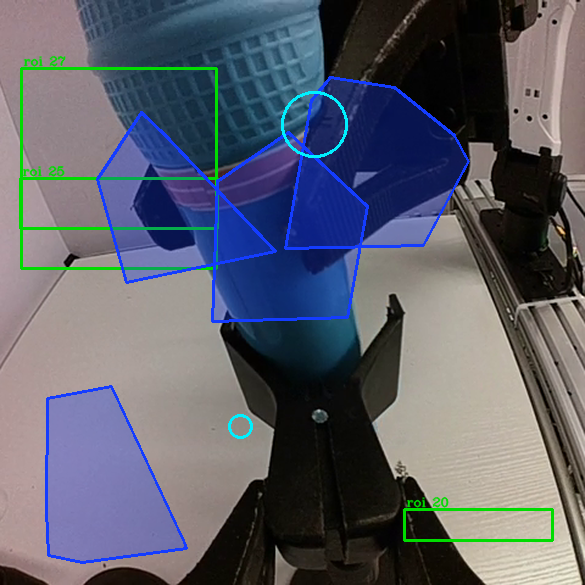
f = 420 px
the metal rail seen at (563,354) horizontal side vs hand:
right
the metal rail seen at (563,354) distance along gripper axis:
9.9 inches
